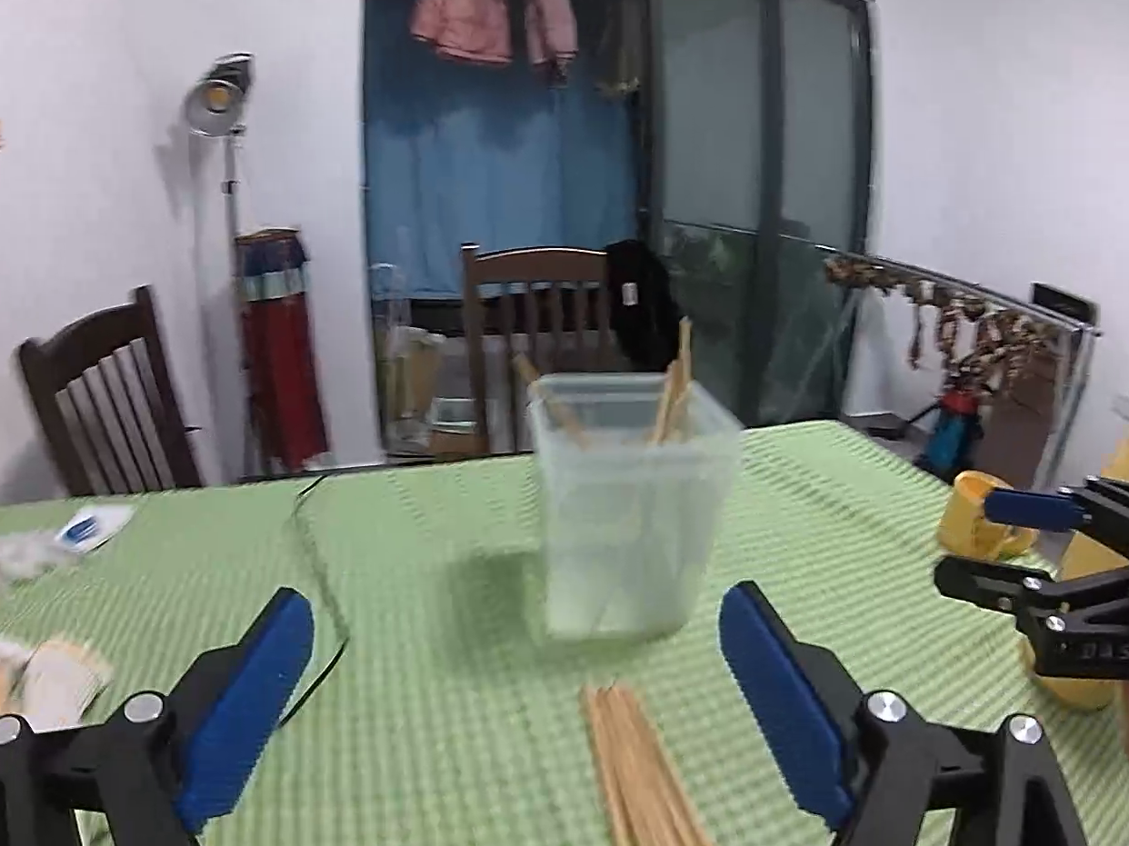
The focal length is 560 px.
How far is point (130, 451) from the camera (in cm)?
78.4
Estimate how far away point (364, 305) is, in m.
1.86
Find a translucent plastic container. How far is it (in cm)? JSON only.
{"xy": [633, 515], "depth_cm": 38.9}
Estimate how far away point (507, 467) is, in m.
0.72
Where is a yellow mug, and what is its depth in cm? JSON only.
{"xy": [965, 532], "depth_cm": 47.7}
